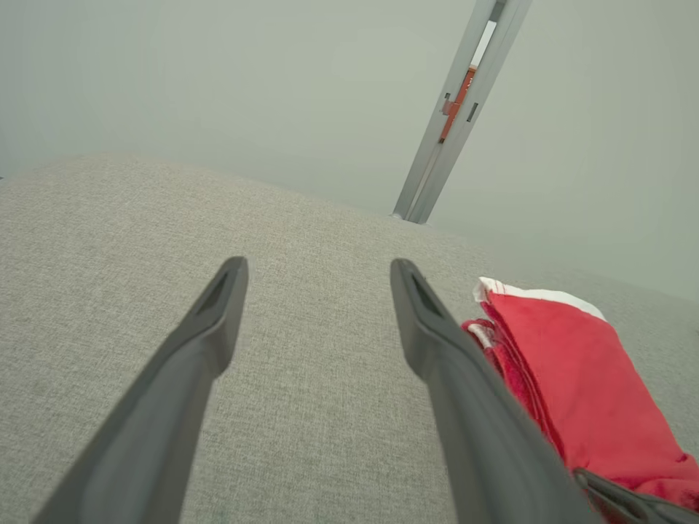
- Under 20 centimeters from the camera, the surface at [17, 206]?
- No
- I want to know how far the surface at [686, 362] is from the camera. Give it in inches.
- That's 15.1 inches.
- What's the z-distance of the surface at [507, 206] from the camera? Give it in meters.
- About 0.782 meters from the camera.
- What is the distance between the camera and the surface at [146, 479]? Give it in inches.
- Around 2.0 inches.
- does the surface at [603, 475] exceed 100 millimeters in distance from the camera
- Yes
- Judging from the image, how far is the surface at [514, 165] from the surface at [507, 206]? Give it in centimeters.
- Somewhere around 8.9 centimeters.
